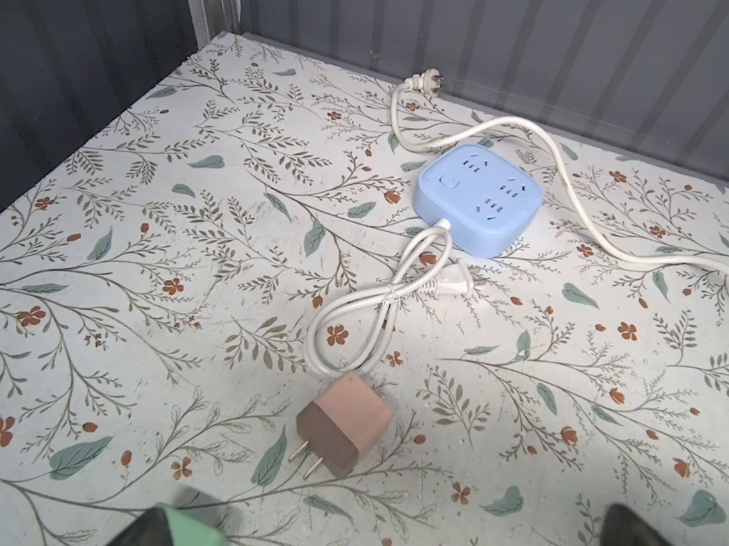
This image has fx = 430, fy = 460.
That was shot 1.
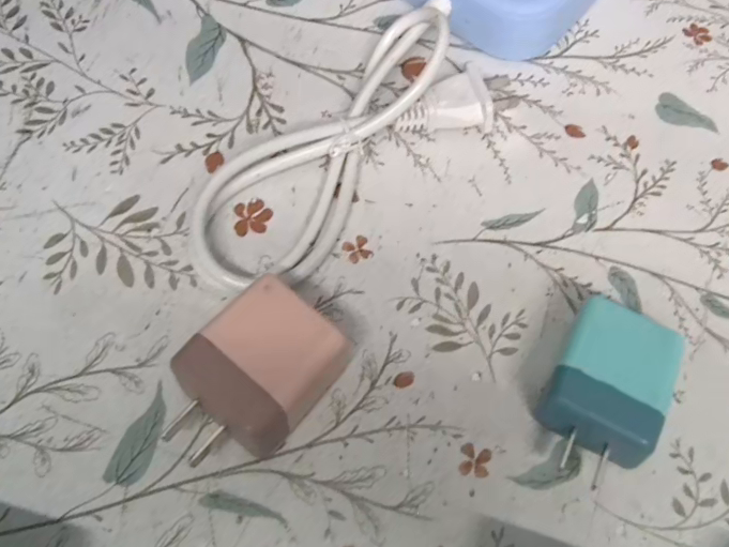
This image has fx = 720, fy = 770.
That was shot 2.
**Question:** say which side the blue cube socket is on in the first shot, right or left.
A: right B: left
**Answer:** A

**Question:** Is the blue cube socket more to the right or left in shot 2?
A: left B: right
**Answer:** B

